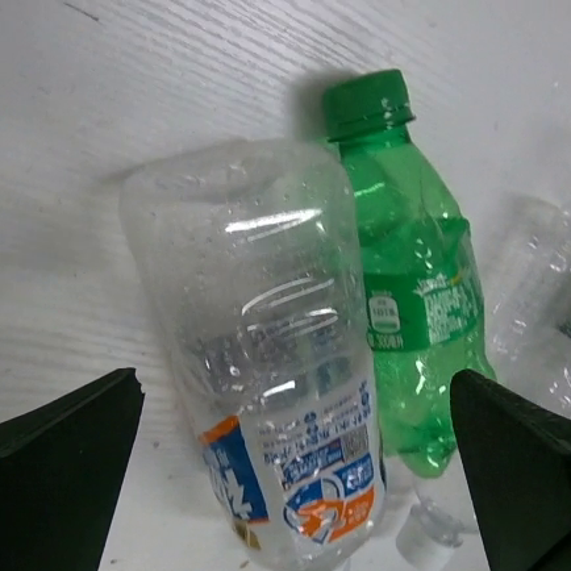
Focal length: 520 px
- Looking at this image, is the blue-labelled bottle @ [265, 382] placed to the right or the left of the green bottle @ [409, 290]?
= left
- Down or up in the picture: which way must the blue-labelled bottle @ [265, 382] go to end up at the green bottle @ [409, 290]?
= up
